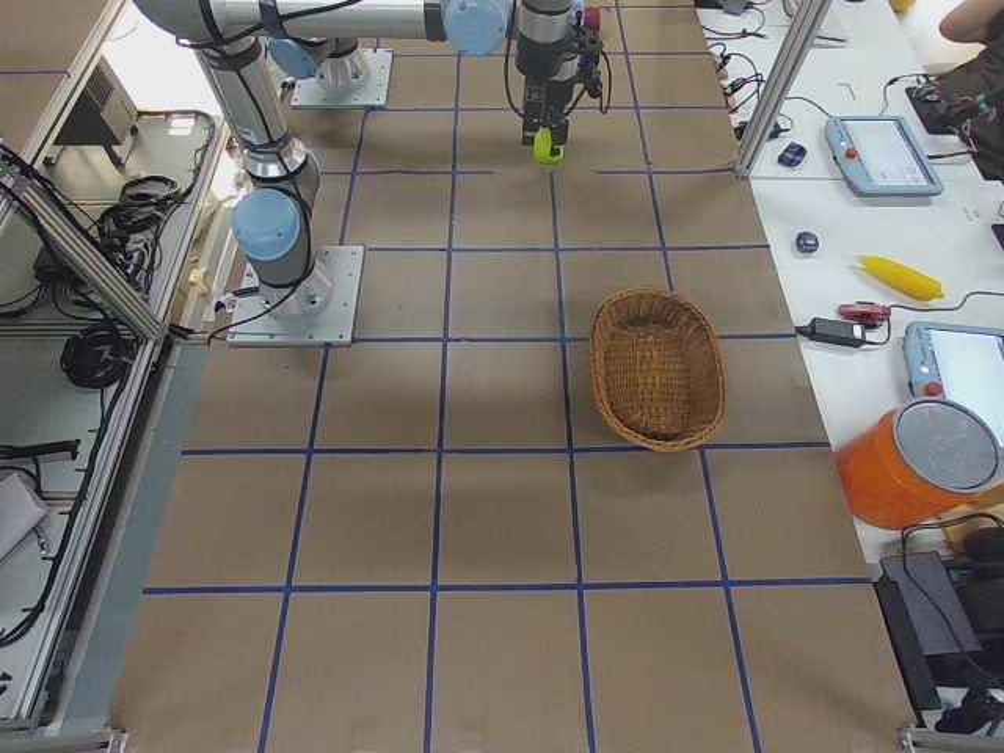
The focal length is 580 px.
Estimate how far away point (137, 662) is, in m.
0.892
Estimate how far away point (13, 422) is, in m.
1.808
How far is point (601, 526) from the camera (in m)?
0.995
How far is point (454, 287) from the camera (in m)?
1.248
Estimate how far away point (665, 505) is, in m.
1.009
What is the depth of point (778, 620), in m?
0.915
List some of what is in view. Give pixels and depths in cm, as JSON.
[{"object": "orange cylinder container", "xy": [915, 465], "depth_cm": 90.8}, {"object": "aluminium frame post", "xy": [799, 33], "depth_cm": 110.5}, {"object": "yellow toy corn", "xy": [899, 276], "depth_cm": 130.4}, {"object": "dark round puck", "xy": [805, 242], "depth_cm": 138.7}, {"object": "red small tool", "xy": [863, 312], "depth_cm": 127.4}, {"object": "black power adapter", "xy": [821, 330], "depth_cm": 125.7}]
